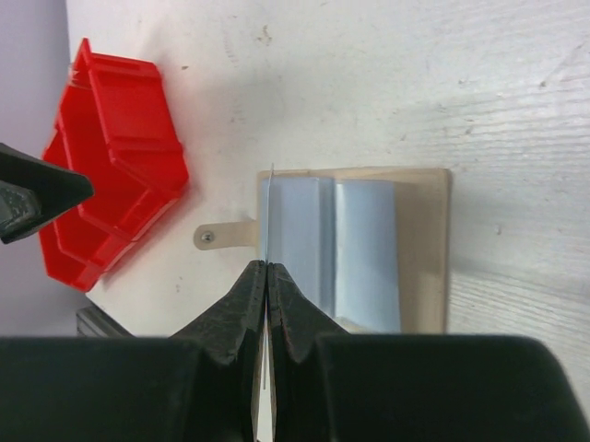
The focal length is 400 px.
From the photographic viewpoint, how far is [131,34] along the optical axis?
0.478 meters

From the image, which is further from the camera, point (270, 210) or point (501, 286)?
point (270, 210)

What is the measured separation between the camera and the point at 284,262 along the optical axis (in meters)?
0.299

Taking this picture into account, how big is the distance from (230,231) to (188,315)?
156 millimetres

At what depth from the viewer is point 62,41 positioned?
69.0 cm

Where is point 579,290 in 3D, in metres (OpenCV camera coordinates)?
(0.123, 0.030, 0.179)

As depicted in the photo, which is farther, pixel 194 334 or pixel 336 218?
pixel 336 218

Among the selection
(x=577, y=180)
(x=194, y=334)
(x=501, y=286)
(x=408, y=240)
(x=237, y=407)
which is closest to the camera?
(x=237, y=407)

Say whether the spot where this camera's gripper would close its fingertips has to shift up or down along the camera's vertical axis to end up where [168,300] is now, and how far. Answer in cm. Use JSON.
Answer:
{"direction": "down", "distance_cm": 7.8}

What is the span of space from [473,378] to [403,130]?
8.48 inches

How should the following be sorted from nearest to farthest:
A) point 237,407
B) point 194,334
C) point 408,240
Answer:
point 237,407 < point 194,334 < point 408,240

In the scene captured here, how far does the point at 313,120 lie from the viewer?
28.0 cm

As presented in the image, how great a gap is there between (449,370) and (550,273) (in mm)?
186

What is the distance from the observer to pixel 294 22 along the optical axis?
284 millimetres

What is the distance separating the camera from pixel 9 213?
0.602 ft

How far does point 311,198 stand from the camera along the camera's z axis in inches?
10.85

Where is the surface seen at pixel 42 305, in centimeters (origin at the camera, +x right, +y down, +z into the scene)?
(-47.2, 15.8, 71.9)

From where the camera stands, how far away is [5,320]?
680 mm

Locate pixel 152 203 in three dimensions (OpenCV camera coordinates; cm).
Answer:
(-14.4, -1.7, 39.7)

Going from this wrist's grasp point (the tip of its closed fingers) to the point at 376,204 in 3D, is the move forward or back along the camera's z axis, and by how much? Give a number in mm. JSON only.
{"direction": "forward", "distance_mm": 98}

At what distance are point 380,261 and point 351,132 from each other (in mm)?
84

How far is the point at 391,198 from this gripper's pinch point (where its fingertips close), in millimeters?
119

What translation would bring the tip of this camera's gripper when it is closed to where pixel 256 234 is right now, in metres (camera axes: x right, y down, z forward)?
(-0.021, -0.007, 0.184)

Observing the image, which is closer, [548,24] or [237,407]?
[237,407]

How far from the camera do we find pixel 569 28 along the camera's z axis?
0.172 meters

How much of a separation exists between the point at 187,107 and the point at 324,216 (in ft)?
0.702
